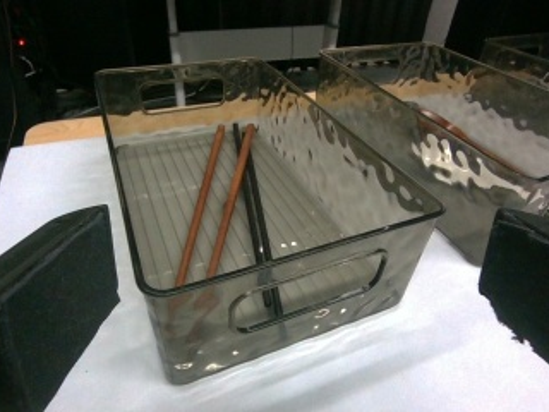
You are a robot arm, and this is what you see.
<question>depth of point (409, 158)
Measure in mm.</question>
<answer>It's 308 mm away.</answer>
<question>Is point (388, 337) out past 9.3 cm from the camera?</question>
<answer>yes</answer>
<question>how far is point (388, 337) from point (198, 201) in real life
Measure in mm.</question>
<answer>My estimate is 167 mm.</answer>
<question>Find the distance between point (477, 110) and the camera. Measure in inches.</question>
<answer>Somewhere near 16 in.</answer>
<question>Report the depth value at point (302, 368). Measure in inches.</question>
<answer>About 8 in.</answer>
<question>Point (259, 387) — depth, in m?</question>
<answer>Point (259, 387) sits about 0.19 m away.</answer>
